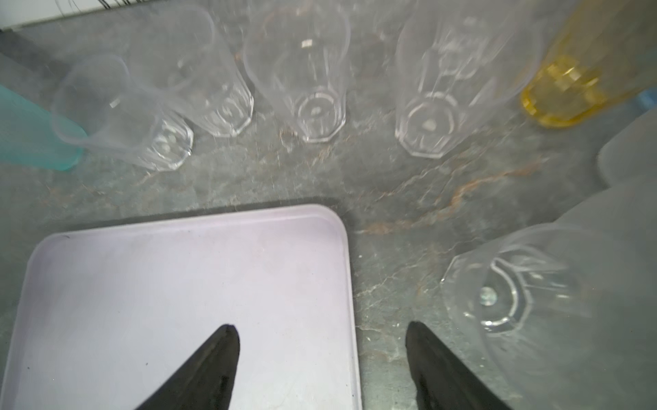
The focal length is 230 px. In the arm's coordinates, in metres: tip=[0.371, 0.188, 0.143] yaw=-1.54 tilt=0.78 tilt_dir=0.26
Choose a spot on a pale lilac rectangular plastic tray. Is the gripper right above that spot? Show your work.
Pale lilac rectangular plastic tray: pixel (131, 292)
Where the gripper would land: (347, 301)
Error right in the picture ≈ -0.238 m
Error up in the picture ≈ 0.006 m
Picture right, in the arm's axes = (cos(yaw), sin(yaw)) = (cos(-1.54), sin(-1.54)) = (0.031, -1.000)
Picture up, in the arm's axes = (-sin(yaw), cos(yaw)) = (1.000, 0.031)
Move = error right × picture right + error up × picture up = -0.238 × (0.031, -1.000) + 0.006 × (1.000, 0.031) = (-0.001, 0.238) m
New position = tip + move = (0.371, 0.188) + (-0.001, 0.238) = (0.370, 0.426) m
Distance to move = √((-0.001)² + 0.238²) = 0.238 m
Lined up (within 0.02 m)? 0.238 ≥ 0.02, so no
